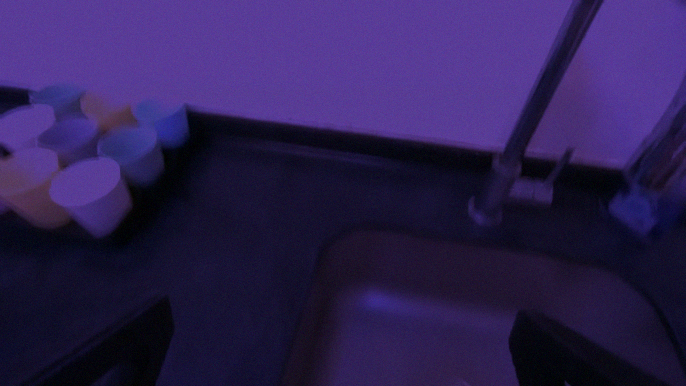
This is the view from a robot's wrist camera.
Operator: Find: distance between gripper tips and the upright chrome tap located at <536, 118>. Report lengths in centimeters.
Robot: 40.4 cm
